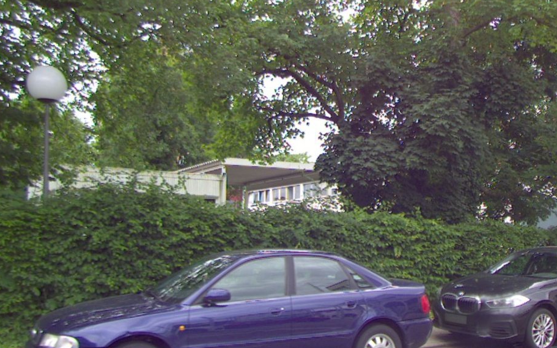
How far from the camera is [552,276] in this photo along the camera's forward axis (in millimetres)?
8652

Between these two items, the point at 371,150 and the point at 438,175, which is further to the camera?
the point at 438,175

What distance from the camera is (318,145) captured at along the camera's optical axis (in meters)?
13.3

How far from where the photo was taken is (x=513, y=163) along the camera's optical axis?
18240mm

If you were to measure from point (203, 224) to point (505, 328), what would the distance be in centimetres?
479

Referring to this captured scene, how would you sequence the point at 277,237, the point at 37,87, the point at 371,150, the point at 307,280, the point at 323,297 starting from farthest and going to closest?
the point at 371,150, the point at 277,237, the point at 37,87, the point at 307,280, the point at 323,297

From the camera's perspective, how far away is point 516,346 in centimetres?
821

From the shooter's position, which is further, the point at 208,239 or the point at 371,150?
the point at 371,150

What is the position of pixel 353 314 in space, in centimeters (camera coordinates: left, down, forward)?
(-81, 144, 633)

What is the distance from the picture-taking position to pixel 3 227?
27.3 ft

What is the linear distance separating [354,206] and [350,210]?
1.97ft

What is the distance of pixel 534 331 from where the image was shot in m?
8.14

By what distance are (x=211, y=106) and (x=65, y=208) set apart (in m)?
9.38

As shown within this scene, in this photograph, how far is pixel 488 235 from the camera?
1260cm

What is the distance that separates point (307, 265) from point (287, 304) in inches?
56.9

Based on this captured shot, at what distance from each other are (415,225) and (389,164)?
1355 millimetres

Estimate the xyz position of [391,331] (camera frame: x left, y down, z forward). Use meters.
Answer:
(-1.29, 1.72, 6.68)

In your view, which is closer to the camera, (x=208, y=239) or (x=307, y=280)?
(x=307, y=280)

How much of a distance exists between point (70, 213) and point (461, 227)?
7.59 metres

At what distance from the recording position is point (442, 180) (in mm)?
13488

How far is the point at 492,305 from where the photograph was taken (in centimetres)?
825

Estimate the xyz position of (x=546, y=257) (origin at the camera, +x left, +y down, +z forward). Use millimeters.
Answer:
(-4749, 1404, 10218)

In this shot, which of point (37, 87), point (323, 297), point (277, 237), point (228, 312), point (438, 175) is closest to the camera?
point (228, 312)
